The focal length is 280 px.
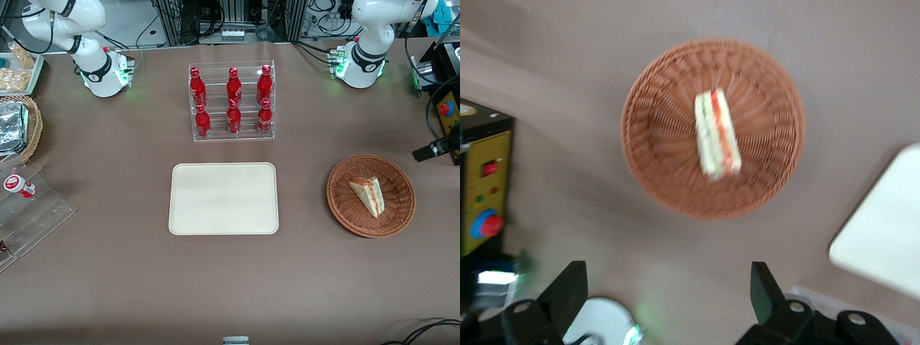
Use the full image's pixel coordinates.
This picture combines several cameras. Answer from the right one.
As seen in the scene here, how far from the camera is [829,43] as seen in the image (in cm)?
43.5

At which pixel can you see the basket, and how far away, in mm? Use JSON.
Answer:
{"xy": [654, 165], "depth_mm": 507}

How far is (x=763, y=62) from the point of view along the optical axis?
0.40m

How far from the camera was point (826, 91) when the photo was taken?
1.508 ft

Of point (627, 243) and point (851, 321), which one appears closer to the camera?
point (851, 321)

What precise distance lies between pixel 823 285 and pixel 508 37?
0.77 metres

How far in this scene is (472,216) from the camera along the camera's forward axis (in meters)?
0.49

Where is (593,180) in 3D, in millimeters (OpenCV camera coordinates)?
(-197, 9, 556)

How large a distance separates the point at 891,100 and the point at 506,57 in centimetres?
65.6

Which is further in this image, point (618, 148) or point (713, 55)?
point (618, 148)

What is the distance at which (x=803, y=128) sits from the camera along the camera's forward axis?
0.43 m

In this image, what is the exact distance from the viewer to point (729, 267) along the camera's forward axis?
60.7cm

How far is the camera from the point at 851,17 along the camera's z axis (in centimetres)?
42.0

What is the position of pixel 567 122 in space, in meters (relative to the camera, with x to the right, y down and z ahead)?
(-0.231, -0.099, 0.516)

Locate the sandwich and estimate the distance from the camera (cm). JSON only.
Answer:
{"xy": [716, 136], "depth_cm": 40.7}

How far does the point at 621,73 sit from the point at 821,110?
1.137 feet

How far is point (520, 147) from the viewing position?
54.1cm

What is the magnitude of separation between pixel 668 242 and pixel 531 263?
0.33m

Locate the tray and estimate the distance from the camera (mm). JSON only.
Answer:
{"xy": [884, 252], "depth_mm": 558}

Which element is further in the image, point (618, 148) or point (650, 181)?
point (618, 148)
